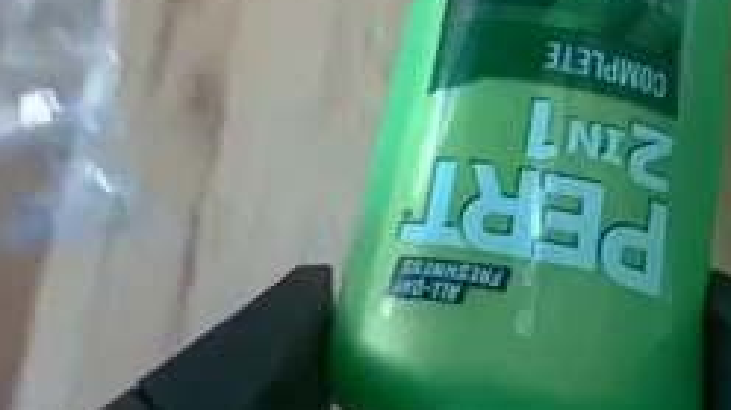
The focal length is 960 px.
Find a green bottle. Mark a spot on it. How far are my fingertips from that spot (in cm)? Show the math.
Where the fingertips would meet: at (507, 330), depth: about 11.0 cm
Green bottle: at (526, 261), depth: about 9.5 cm
Forward = object depth - fingertip depth = 9.5 - 11.0 = -1.5 cm
Right of the fingertips: about 0.1 cm
Down from the fingertips: about -0.9 cm
Total distance = sqrt(forward^2 + right^2 + down^2) = sqrt((-1.5)^2 + 0.1^2 + (-0.9)^2) = 1.8 cm
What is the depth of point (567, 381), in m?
0.09
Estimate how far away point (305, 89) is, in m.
0.13
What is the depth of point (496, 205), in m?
0.10
